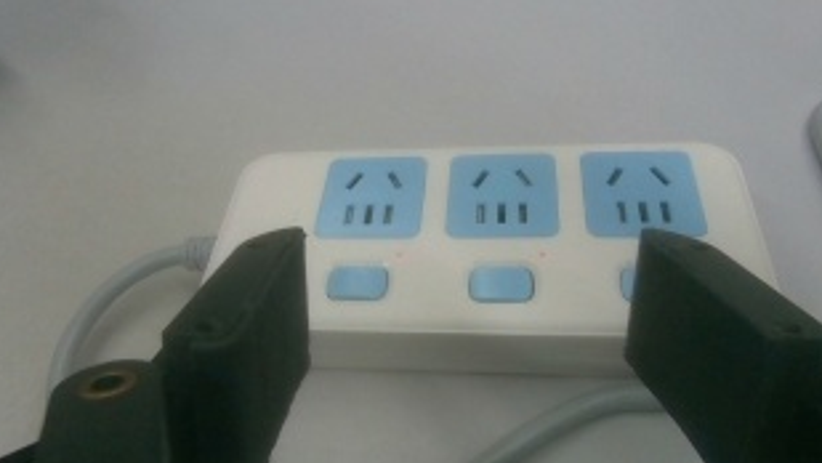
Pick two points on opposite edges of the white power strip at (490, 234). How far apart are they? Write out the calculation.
Physical span ≈ 7.1 cm
Opposite edges: (489, 151), (494, 371)
Span in the image = √((494 − 489)² + (371 − 151)²) = 220 px
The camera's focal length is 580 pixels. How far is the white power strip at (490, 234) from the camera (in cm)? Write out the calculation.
Distance from the camera = focal length × physical span ÷ span in the image = 580 × 7.1 ÷ 220 = 18.7 cm
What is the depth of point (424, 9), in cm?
29.8
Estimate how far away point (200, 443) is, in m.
0.071
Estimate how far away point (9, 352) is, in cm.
20.4
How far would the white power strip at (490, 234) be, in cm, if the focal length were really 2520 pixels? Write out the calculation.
Distance from the camera = focal length × physical span ÷ span in the image = 2520 × 7.1 ÷ 220 = 81.3 cm
